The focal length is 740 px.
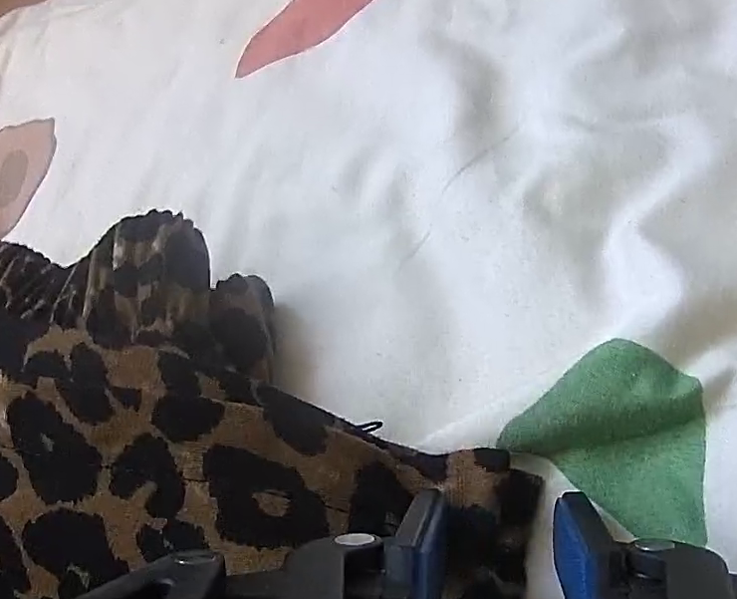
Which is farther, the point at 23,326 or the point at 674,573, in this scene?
the point at 23,326

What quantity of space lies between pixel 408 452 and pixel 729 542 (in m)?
0.071

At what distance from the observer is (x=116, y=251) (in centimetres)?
19.7

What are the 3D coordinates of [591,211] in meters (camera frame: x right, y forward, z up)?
(0.060, 0.193, 0.024)

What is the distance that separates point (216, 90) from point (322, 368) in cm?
15.3

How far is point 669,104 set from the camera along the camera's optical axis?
0.204 m

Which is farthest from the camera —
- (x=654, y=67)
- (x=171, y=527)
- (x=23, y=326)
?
(x=654, y=67)

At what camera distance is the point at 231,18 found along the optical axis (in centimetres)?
33.1

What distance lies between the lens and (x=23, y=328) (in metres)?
0.183

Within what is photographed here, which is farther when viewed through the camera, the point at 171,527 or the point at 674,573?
the point at 171,527

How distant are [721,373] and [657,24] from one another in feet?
0.436

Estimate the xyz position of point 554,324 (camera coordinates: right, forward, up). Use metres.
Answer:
(0.045, 0.177, -0.006)

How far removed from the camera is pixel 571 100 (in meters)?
0.218

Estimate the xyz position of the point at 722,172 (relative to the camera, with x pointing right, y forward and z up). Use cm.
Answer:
(9.6, 18.4, 3.6)

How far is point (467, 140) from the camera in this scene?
0.225m

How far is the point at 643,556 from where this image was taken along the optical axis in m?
0.089

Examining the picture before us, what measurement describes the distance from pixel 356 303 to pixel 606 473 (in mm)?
87

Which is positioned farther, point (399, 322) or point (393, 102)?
point (393, 102)

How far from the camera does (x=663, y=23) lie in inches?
8.69

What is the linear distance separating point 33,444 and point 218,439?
5.0cm

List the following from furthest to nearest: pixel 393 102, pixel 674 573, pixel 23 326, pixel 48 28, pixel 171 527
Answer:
pixel 48 28 > pixel 393 102 > pixel 23 326 > pixel 171 527 > pixel 674 573

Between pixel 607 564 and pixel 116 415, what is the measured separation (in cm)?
11.6

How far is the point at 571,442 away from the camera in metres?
0.159
